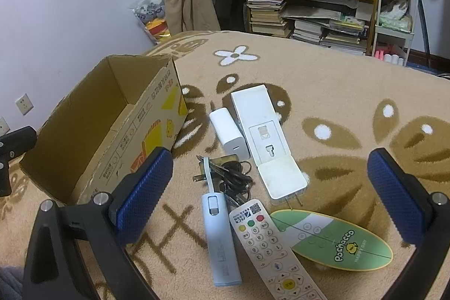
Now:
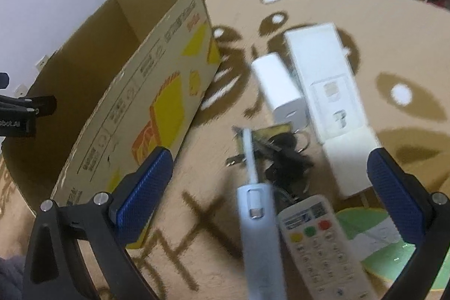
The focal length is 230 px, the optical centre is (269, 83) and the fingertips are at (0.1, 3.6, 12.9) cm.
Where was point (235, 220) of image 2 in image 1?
[200, 221]
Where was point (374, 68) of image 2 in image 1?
[301, 114]
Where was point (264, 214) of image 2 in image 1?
[219, 212]
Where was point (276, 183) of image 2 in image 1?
[226, 193]
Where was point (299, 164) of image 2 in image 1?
[242, 180]
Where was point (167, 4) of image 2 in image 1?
[151, 72]
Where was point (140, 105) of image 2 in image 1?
[137, 140]
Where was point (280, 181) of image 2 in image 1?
[229, 192]
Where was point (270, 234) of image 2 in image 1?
[224, 225]
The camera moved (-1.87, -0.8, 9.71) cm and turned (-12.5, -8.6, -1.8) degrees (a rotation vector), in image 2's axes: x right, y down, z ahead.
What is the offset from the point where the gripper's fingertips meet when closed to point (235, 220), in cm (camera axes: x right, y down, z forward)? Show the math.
Same point in image 1: (200, 221)
Lens distortion: too large to triangulate
Estimated depth ≈ 16.0 cm
Right of the camera ≈ -2.8 cm
Down from the camera ≈ 11.1 cm
Offset = (right, down, depth) - fingertips = (-2.8, 11.1, 16.0) - (0.1, 3.6, 12.9) = (-2.9, 7.5, 3.1) cm
Would closing now pinch that exact spot? no
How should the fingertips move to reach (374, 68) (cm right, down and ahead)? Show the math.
Same point in image 1: (301, 114)
Lens distortion: too large to triangulate
Estimated depth ≈ 24.6 cm
Right of the camera ≈ 12.2 cm
Down from the camera ≈ -1.7 cm
Offset = (right, down, depth) - fingertips = (12.2, -1.7, 24.6) - (0.1, 3.6, 12.9) = (12.1, -5.3, 11.7) cm
Would closing now pinch that exact spot? no
